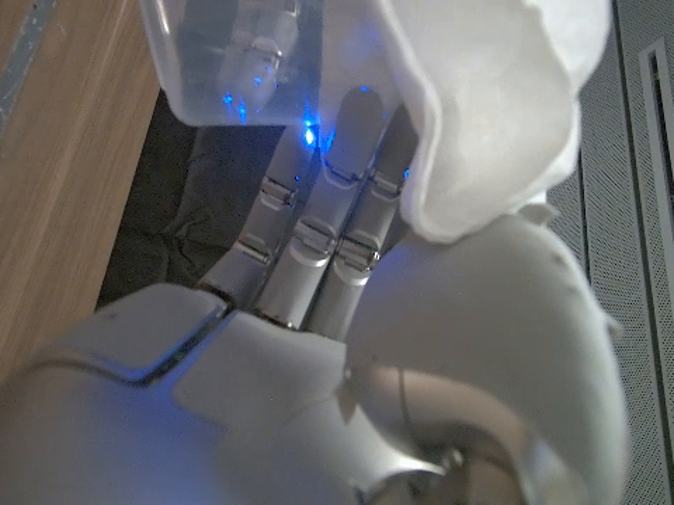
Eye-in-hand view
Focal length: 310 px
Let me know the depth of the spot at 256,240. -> 108 mm
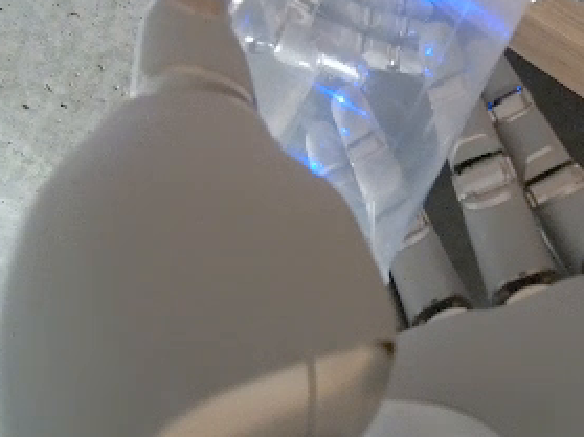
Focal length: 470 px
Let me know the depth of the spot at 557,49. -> 451 mm
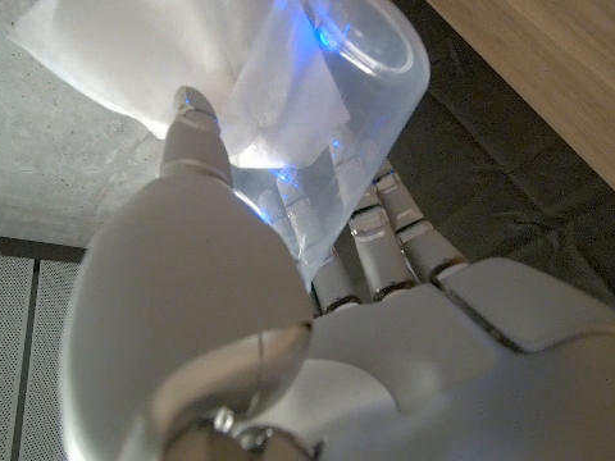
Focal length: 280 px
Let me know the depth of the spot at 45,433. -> 944 mm
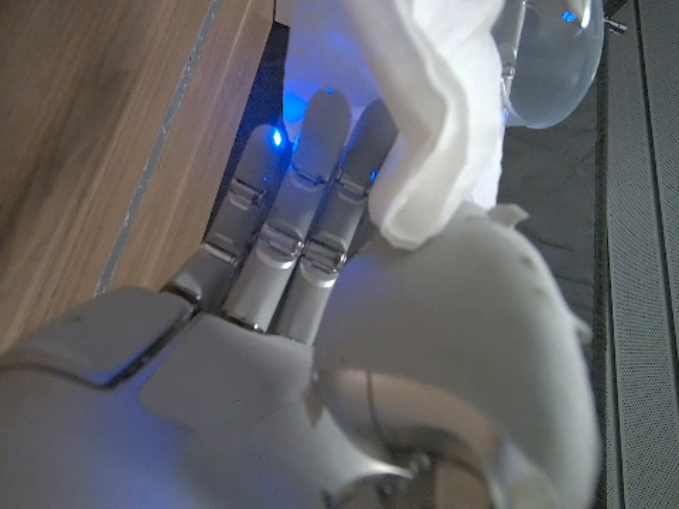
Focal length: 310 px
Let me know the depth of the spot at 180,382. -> 60 mm
